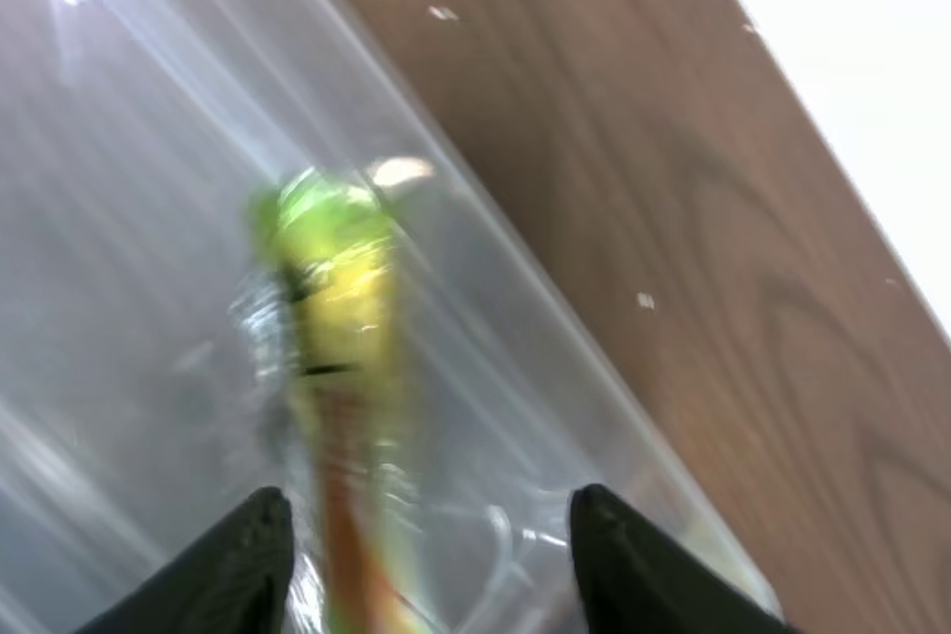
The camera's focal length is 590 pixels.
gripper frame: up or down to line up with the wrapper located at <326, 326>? down
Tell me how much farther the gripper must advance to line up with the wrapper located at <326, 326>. roughly 0.122 meters
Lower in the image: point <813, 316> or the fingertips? the fingertips
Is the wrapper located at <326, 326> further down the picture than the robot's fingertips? no
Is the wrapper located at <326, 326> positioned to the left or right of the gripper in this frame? left
